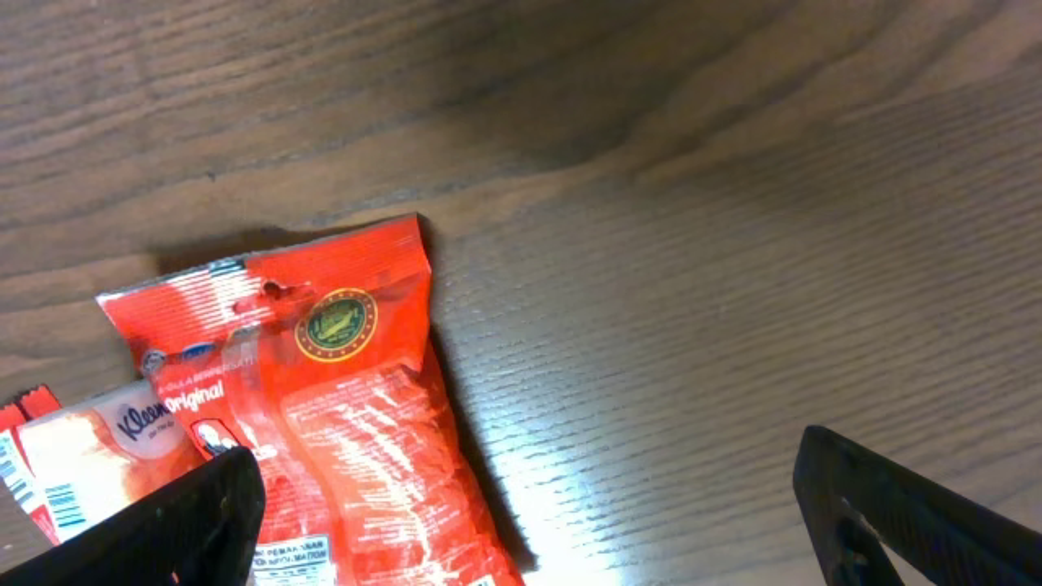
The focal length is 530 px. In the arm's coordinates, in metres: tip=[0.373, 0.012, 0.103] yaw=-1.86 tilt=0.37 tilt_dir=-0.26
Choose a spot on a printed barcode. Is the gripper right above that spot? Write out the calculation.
Printed barcode: at (62, 503)
Going straight down, the gripper lands at: (521, 363)
Offset right in the image ~ -0.140 m
Offset up in the image ~ -0.034 m
Image right, in the arm's axes = (cos(yaw), sin(yaw)) = (cos(-1.86), sin(-1.86)) = (-0.285, -0.958)
Image up, in the arm's axes = (-sin(yaw), cos(yaw)) = (0.958, -0.285)
Move = offset right * image right + offset up * image up = -0.140 * (-0.285, -0.958) + (-0.034) * (0.958, -0.285) = (0.007, 0.144) m
New position = tip + move = (0.373, 0.012) + (0.007, 0.144) = (0.380, 0.156) m
Length of the move = sqrt(0.007**2 + 0.144**2) = 0.144 m
Lined up (within 0.02 m)? 0.144 >= 0.02, so no
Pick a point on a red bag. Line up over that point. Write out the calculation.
Red bag: at (277, 336)
Going straight down, the gripper lands at: (521, 363)
Offset right in the image ~ -0.084 m
Offset up in the image ~ 0.015 m
Image right, in the arm's axes = (cos(yaw), sin(yaw)) = (cos(-1.86), sin(-1.86)) = (-0.285, -0.958)
Image up, in the arm's axes = (-sin(yaw), cos(yaw)) = (0.958, -0.285)
Move = offset right * image right + offset up * image up = -0.084 * (-0.285, -0.958) + 0.015 * (0.958, -0.285) = (0.038, 0.076) m
New position = tip + move = (0.373, 0.012) + (0.038, 0.076) = (0.411, 0.088) m
Length of the move = sqrt(0.038**2 + 0.076**2) = 0.085 m
Lined up before moving (within 0.02 m)? 0.085 >= 0.02, so no
